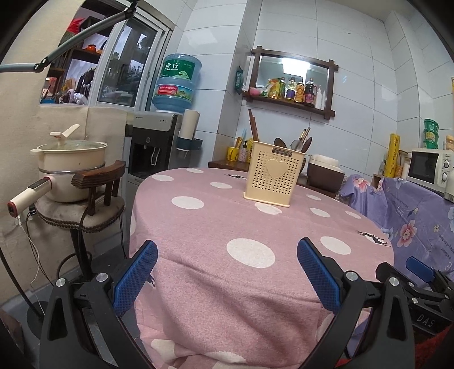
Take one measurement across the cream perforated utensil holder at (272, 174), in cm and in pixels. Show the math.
True size ≈ 13.5 cm
Opposite edges: (248, 169), (297, 180)
Apparent size = √((297 - 248)² + (180 - 169)²) = 50 px
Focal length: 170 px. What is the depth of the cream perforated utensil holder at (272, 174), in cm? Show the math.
Distance = focal length × true size / apparent size = 170 × 13.5 / 50 = 45.9 cm
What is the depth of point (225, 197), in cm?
44.8
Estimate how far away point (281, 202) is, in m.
0.465
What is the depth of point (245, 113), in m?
1.381
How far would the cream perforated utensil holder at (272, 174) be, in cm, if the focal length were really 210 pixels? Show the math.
Distance = focal length × true size / apparent size = 210 × 13.5 / 50 = 56.7 cm
